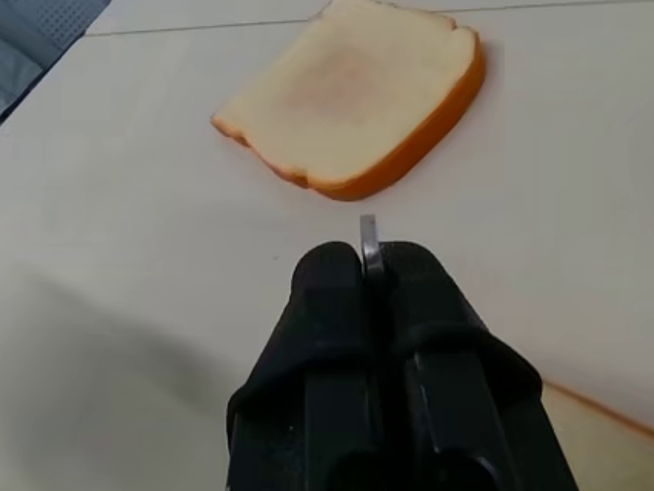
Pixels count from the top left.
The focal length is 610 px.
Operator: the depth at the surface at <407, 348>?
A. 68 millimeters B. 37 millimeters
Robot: A
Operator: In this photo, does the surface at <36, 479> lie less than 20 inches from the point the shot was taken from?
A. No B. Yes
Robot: B
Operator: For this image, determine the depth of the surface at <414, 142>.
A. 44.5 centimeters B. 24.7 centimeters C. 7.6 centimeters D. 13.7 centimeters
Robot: B
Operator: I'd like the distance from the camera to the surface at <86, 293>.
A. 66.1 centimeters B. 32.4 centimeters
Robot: B
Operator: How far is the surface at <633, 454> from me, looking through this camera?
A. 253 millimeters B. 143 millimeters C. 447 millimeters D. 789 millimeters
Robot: B
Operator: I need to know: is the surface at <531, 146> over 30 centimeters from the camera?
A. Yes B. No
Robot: B
